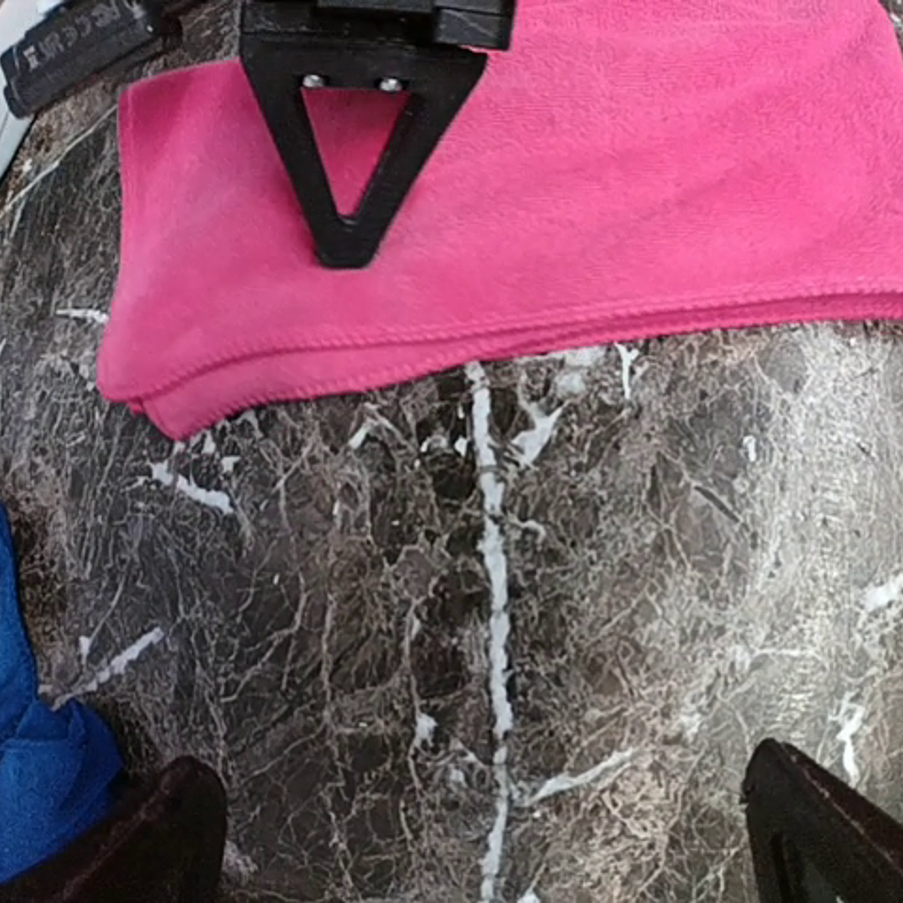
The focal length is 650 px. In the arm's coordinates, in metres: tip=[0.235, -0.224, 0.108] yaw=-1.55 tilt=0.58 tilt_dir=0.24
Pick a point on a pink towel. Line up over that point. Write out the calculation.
Pink towel: pixel (665, 168)
Spot straight below the gripper: (530, 678)
Gap right in the image ≈ 0.051 m
Gap up in the image ≈ 0.161 m
Image right, in the arm's axes = (cos(yaw), sin(yaw)) = (cos(-1.55), sin(-1.55)) = (0.021, -1.000)
Image up, in the arm's axes = (-sin(yaw), cos(yaw)) = (1.000, 0.021)
Move = gap right × image right + gap up × image up = 0.051 × (0.021, -1.000) + 0.161 × (1.000, 0.021) = (0.162, -0.048) m
New position = tip + move = (0.235, -0.224) + (0.162, -0.048) = (0.397, -0.272) m
Distance to move = √(0.162² + (-0.048)²) = 0.169 m
Lined up to begin with (within 0.02 m)? 0.169 ≥ 0.02, so no
